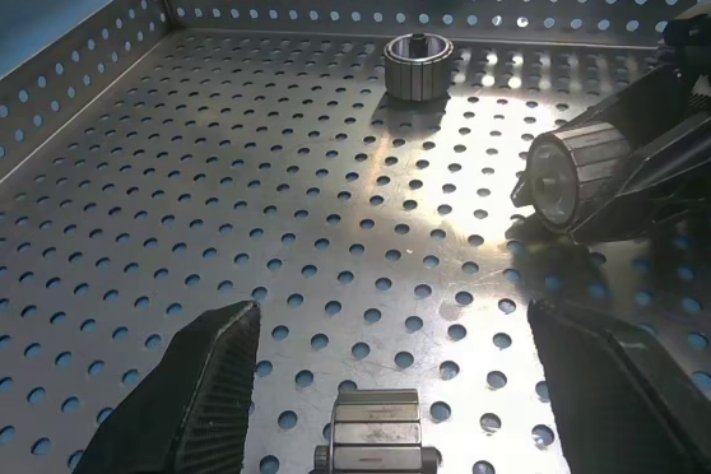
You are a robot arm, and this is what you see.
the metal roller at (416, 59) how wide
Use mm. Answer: Around 33 mm
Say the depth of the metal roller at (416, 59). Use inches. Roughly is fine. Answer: Around 10 in
